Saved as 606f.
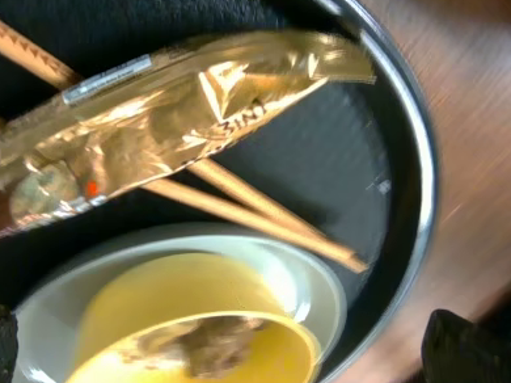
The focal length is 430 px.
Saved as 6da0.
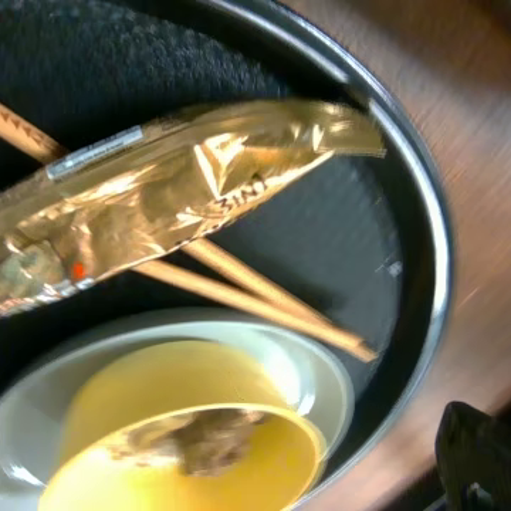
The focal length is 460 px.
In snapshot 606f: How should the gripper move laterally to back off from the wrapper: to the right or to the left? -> Right
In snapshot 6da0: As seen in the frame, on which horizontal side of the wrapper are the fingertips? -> Right
